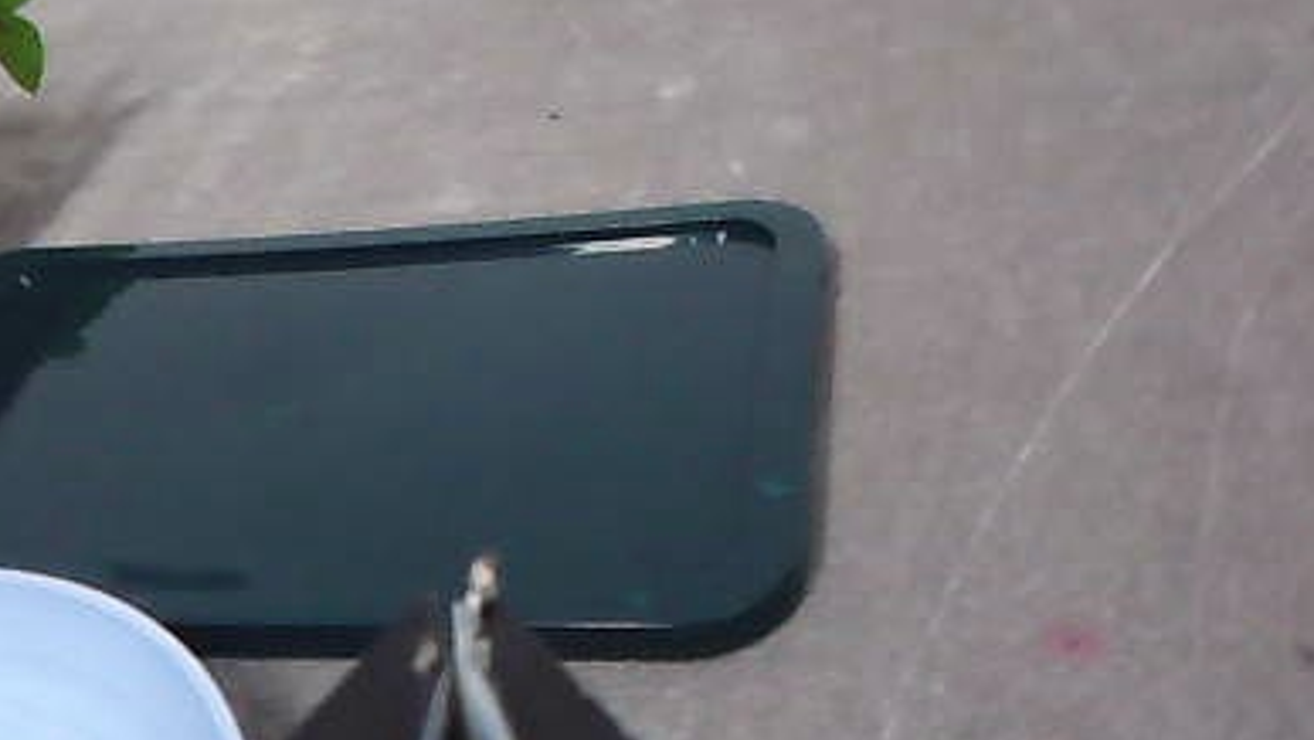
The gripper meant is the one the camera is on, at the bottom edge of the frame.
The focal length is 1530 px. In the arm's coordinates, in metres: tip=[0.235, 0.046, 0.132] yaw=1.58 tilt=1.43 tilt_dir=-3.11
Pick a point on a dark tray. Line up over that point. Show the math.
Dark tray: at (324, 426)
Going straight down, the gripper lands: below the image
Error right in the image: about -0.051 m
Error up in the image: about 0.222 m
Image right, in the arm's axes = (cos(yaw), sin(yaw)) = (cos(1.58), sin(1.58)) = (-0.009, 1.000)
Image up, in the arm's axes = (-sin(yaw), cos(yaw)) = (-1.000, -0.009)
Move = error right * image right + error up * image up = -0.051 * (-0.009, 1.000) + 0.222 * (-1.000, -0.009) = (-0.222, -0.053) m
Goal = tip + move = (0.235, 0.046) + (-0.222, -0.053) = (0.013, -0.007) m
Distance to move = sqrt((-0.222)^2 + (-0.053)^2) = 0.228 m
Lined up already (within 0.02 m)? 0.228 >= 0.02, so no
